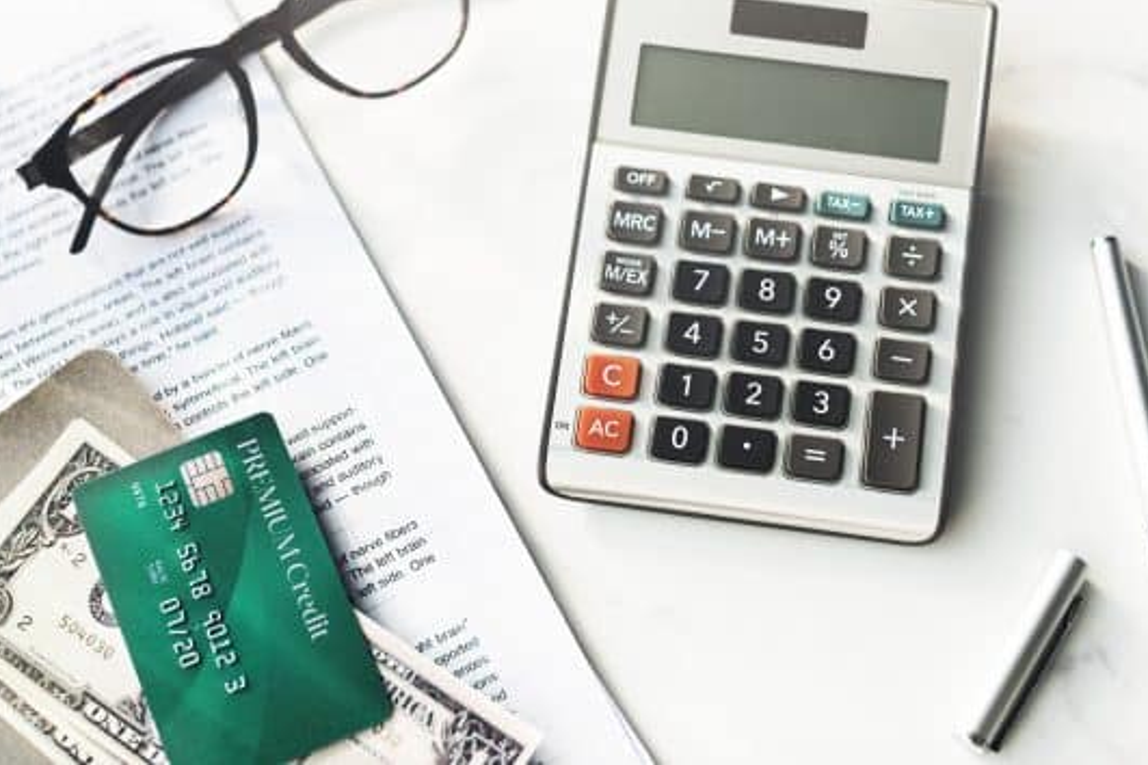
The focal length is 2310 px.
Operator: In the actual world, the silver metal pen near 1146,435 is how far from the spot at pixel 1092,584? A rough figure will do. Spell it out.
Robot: four centimetres
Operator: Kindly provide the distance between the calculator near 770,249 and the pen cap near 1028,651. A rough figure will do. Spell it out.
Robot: twelve centimetres
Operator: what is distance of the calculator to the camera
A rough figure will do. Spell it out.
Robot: sixty-two centimetres
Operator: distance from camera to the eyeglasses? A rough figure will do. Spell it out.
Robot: sixty-six centimetres
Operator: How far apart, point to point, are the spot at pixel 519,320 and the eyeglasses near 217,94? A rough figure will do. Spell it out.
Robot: eleven centimetres
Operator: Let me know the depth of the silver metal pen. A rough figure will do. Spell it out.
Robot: sixty centimetres
